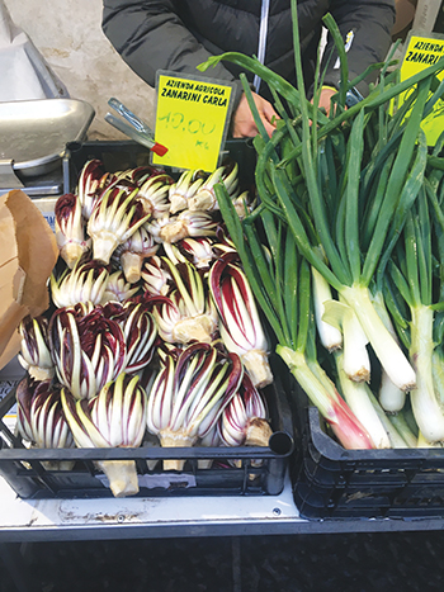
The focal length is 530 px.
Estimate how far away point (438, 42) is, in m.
0.805
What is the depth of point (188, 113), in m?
0.793
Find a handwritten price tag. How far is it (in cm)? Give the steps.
Pixel: (192, 119)
Endpoints: (189, 167), (193, 76)
Size in pixels = sqrt((193 - 189)^2 + (167 - 76)^2) = 91 px
Physical size: about 13.7 cm
Distance = focal length * physical size / size in pixels = 530 * 13.7 / 91 = 79.8 cm
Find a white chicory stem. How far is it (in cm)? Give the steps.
Pixel: (240, 318)
Endpoints: (220, 259), (263, 386)
Size in pixels = sqrt((263 - 220)^2 + (386 - 259)^2) = 134 px
Physical size: about 17.1 cm
Distance = focal length * physical size / size in pixels = 530 * 17.1 / 134 = 67.6 cm
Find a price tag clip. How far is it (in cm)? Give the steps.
Pixel: (133, 127)
Endpoints: (108, 104), (165, 154)
Size in pixels = sqrt((165 - 108)^2 + (154 - 104)^2) = 76 px
Physical size: about 12.1 cm
Distance = focal length * physical size / size in pixels = 530 * 12.1 / 76 = 84.4 cm
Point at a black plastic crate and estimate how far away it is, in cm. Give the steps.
Pixel: (142, 157)
Endpoints: (64, 160), (254, 160)
Size in pixels = 254 - 64 = 190 px
Physical size: about 31.8 cm
Distance = focal length * physical size / size in pixels = 530 * 31.8 / 190 = 88.7 cm
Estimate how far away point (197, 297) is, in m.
0.706
